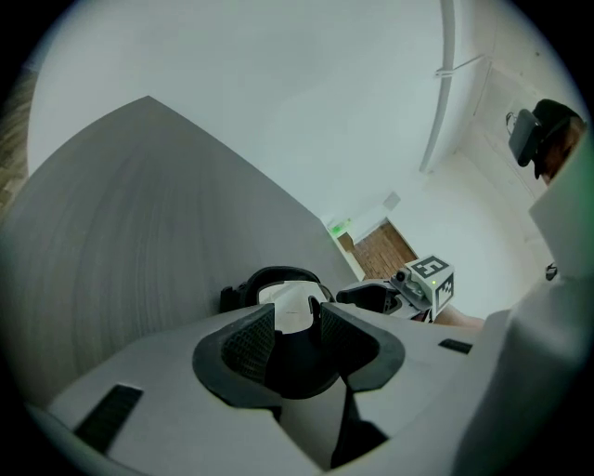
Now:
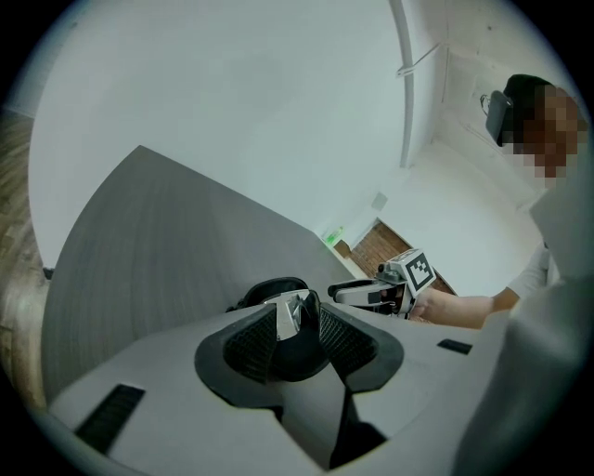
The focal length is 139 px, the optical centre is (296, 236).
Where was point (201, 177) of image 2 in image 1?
[213, 141]
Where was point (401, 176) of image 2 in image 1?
[418, 179]
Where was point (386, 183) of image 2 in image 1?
[402, 184]
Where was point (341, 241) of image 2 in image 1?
[346, 233]
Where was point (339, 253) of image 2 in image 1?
[342, 245]
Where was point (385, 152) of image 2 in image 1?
[408, 152]
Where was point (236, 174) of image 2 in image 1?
[250, 144]
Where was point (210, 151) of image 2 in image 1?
[226, 114]
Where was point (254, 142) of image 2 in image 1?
[276, 113]
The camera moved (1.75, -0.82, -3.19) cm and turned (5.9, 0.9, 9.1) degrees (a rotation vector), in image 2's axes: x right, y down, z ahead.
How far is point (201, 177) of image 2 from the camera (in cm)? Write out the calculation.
In image 1: (213, 141)
Lens distortion: too large to triangulate
Estimated depth ≈ 36.2 cm
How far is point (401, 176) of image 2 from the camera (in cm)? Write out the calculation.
In image 1: (418, 179)
Lens distortion: too large to triangulate
Estimated depth ≈ 136.3 cm
